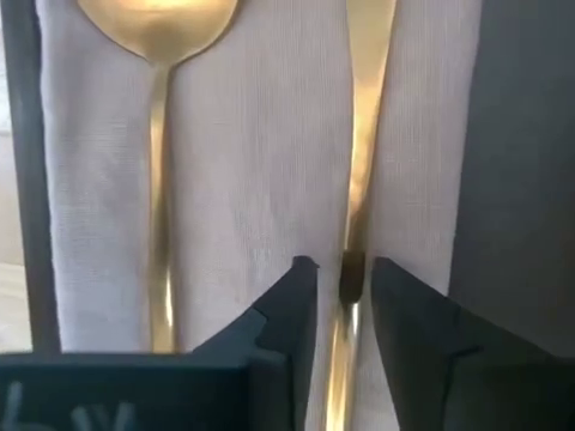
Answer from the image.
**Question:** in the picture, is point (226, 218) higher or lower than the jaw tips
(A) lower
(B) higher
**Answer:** B

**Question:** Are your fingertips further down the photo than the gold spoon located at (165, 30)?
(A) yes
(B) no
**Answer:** A

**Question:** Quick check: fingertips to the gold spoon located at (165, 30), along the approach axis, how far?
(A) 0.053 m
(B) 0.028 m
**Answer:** B

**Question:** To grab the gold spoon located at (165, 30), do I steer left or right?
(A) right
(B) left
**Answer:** B

